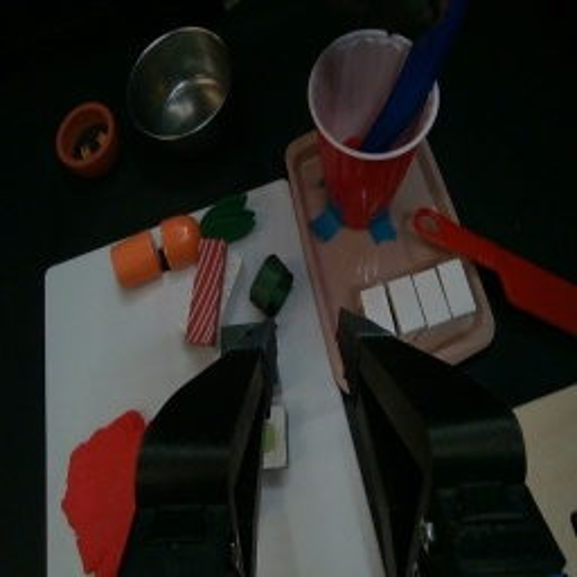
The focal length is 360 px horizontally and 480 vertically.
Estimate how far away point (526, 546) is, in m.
0.064
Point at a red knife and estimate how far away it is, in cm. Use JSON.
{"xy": [483, 255], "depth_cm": 31.5}
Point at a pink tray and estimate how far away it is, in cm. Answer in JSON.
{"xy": [429, 341], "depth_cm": 30.7}
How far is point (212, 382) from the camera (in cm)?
9.4
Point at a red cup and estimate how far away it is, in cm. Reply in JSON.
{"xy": [368, 116], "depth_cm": 32.5}
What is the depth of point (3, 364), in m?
0.338
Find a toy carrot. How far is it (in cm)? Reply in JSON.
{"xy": [167, 251], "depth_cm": 32.9}
